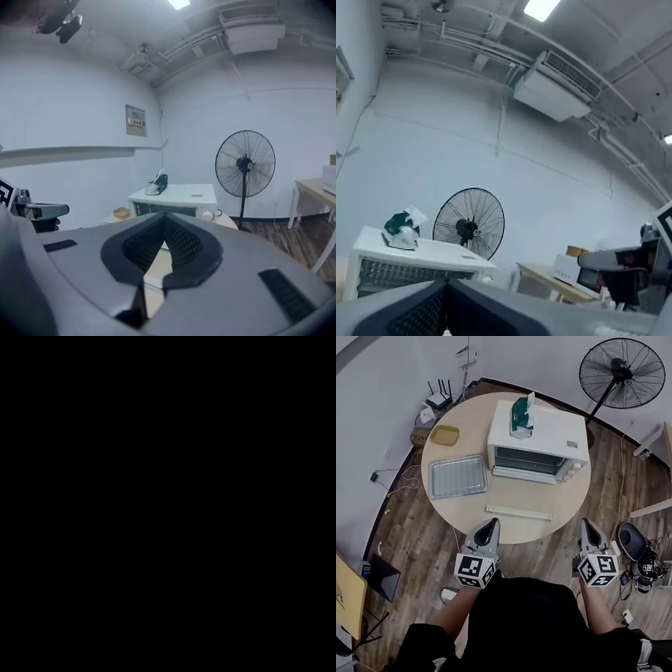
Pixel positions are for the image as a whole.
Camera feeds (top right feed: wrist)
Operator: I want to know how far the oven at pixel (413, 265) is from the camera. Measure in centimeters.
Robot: 30.9 centimeters
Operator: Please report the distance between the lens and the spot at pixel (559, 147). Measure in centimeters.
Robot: 285.7 centimeters
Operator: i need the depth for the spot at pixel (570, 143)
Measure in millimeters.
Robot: 3022 millimeters
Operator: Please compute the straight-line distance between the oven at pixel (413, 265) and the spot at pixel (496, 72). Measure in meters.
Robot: 2.760 meters
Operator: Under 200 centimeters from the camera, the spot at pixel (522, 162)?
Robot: no
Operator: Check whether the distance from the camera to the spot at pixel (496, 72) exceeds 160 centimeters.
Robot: yes
